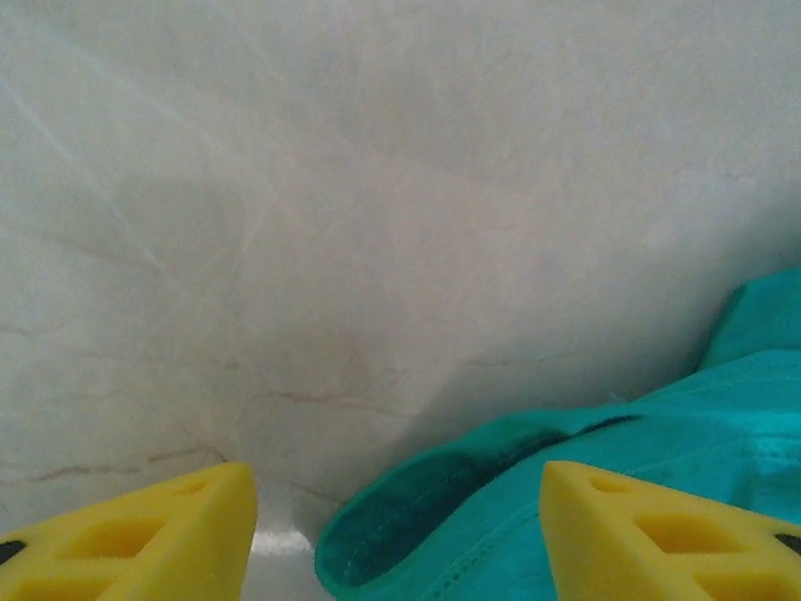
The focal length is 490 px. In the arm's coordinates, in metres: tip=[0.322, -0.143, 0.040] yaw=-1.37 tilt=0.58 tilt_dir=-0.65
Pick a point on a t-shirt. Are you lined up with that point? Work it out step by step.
T-shirt: pixel (501, 513)
Where the gripper would land: (354, 448)
Offset right in the image ~ 0.023 m
Offset up in the image ~ -0.010 m
Image right, in the arm's axes = (cos(yaw), sin(yaw)) = (cos(-1.37), sin(-1.37)) = (0.199, -0.980)
Image up, in the arm's axes = (-sin(yaw), cos(yaw)) = (0.980, 0.199)
Move = offset right * image right + offset up * image up = 0.023 * (0.199, -0.980) + (-0.010) * (0.980, 0.199) = (-0.005, -0.025) m
New position = tip + move = (0.322, -0.143) + (-0.005, -0.025) = (0.317, -0.168) m
Length of the move = sqrt((-0.005)**2 + (-0.025)**2) = 0.025 m
Lined up (within 0.02 m)? 0.025 >= 0.02, so no
